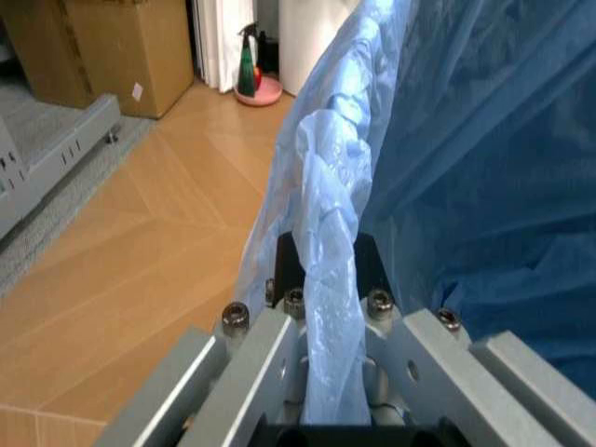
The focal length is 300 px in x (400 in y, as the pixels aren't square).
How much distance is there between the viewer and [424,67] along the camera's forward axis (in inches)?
6.86

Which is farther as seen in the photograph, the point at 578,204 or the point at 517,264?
the point at 517,264

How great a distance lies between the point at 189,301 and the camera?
0.633m

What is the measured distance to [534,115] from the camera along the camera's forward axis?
168mm

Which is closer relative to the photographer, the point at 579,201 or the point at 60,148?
the point at 579,201

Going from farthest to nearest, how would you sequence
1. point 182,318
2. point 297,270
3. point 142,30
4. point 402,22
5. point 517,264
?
point 142,30 > point 182,318 > point 517,264 > point 402,22 > point 297,270

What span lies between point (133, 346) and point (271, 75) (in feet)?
3.956

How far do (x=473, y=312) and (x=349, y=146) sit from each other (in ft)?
0.614

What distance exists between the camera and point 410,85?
18.1cm

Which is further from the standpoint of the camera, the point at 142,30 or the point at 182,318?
the point at 142,30

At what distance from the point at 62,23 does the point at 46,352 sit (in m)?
0.899

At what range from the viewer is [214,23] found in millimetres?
1231

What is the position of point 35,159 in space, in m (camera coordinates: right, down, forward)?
(-0.664, -0.124, 0.768)

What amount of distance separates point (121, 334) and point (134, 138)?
0.663 metres

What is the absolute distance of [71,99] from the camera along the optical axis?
1156 millimetres

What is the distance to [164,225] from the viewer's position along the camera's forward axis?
780mm

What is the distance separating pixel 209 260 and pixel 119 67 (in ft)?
2.428

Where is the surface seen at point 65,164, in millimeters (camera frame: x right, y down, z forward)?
(-646, -127, 844)

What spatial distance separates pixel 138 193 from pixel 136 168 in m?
0.116

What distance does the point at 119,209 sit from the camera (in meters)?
0.812

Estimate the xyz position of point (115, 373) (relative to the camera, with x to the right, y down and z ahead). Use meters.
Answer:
(-0.318, 0.198, 0.529)

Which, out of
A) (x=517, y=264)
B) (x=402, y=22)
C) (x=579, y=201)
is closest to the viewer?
(x=402, y=22)

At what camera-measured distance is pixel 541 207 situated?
0.189 metres
